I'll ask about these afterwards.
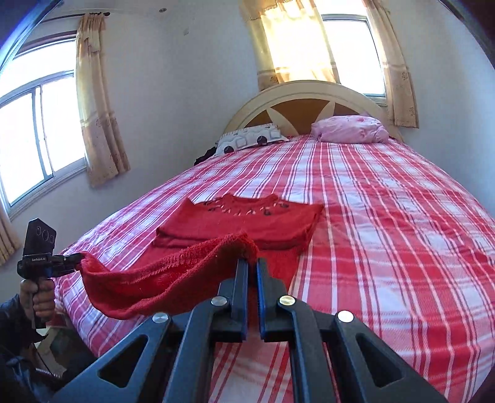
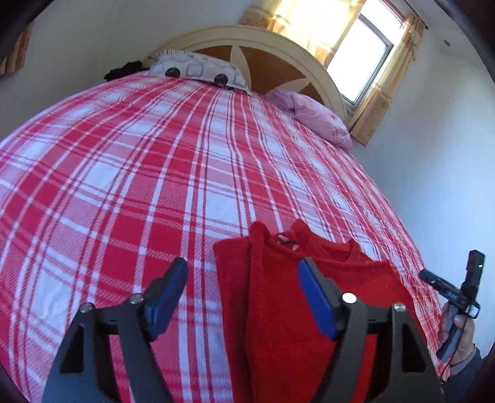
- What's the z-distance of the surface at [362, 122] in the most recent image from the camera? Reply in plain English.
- It's 1.33 m away.
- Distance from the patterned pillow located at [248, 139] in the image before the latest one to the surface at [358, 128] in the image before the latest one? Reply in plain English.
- roughly 0.86 m
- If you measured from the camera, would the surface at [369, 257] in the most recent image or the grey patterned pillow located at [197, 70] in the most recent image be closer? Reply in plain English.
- It's the surface at [369, 257] in the most recent image.
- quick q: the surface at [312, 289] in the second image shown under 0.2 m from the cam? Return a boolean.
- True
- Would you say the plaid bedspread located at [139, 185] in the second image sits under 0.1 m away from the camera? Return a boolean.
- False
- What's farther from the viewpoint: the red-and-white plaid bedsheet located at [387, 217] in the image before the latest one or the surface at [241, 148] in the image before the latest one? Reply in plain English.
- That's the surface at [241, 148] in the image before the latest one.
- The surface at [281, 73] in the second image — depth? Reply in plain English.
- Around 1.15 m.
